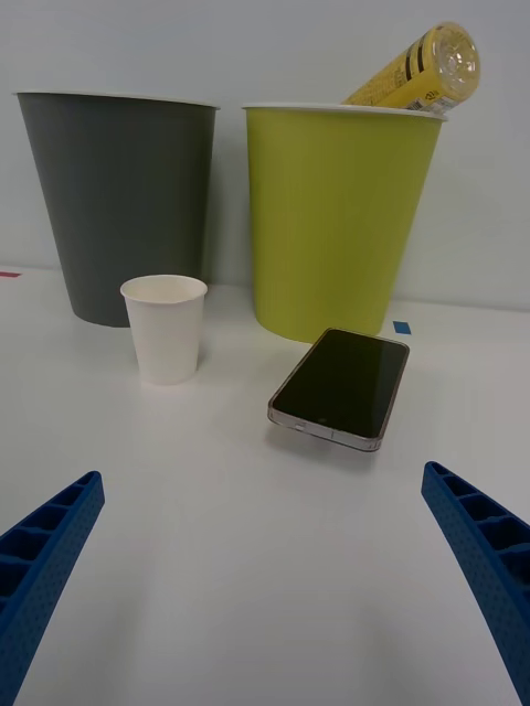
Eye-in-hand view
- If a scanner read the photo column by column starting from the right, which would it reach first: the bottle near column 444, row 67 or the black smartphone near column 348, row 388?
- The bottle
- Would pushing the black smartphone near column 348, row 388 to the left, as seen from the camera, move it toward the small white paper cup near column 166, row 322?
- Yes
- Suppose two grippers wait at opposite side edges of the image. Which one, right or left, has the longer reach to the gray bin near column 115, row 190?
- Right
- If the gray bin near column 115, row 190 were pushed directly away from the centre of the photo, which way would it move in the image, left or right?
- Left
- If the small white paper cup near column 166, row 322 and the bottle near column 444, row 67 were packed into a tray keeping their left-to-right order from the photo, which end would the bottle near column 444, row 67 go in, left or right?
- Right
